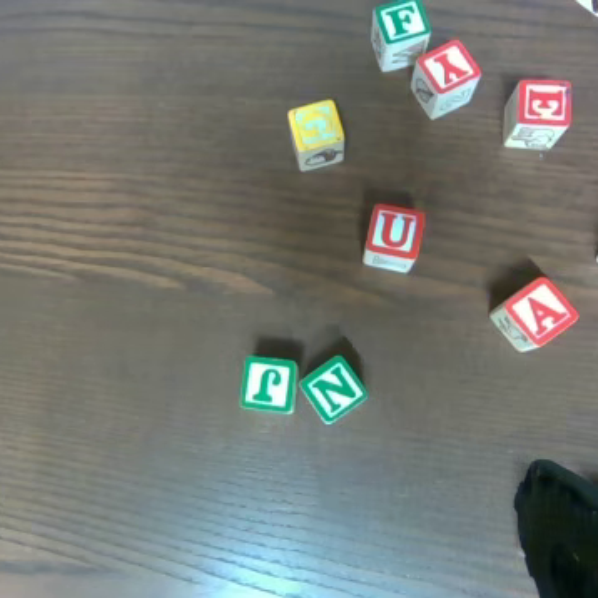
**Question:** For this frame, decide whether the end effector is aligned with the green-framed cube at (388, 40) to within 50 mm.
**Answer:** no

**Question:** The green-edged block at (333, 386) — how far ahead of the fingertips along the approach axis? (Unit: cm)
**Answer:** 18.6 cm

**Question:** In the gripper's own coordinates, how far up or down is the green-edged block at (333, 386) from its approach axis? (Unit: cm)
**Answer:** down 10.7 cm

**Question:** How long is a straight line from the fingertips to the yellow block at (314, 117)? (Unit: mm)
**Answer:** 293 mm

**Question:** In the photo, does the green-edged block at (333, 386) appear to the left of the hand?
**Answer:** no

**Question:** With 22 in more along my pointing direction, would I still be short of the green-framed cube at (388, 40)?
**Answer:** no

